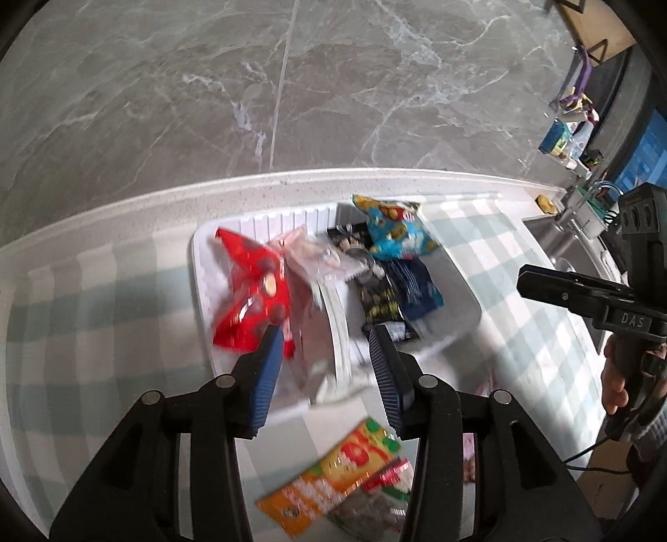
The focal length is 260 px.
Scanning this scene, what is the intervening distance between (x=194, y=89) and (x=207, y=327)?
0.647 feet

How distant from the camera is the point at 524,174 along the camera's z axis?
1.595ft

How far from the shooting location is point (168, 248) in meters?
0.243

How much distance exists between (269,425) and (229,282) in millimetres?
139

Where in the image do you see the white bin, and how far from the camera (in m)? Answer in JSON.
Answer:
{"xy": [463, 288], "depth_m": 0.272}

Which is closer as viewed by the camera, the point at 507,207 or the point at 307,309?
the point at 307,309

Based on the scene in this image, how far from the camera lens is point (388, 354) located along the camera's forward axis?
0.301ft

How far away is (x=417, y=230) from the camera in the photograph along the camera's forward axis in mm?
232

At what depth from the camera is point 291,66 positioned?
171mm

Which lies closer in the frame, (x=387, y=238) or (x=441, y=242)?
(x=387, y=238)

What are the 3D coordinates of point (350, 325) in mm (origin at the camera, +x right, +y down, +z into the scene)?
(24, 56, 245)

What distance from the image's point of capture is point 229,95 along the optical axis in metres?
0.173

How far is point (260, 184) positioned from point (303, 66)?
131 millimetres

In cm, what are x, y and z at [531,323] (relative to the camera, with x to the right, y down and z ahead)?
(32.3, 8.8, 30.2)

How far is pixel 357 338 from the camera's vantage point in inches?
9.36

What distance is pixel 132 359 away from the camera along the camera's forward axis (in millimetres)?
174

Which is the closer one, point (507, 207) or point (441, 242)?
point (441, 242)

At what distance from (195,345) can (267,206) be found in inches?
6.59
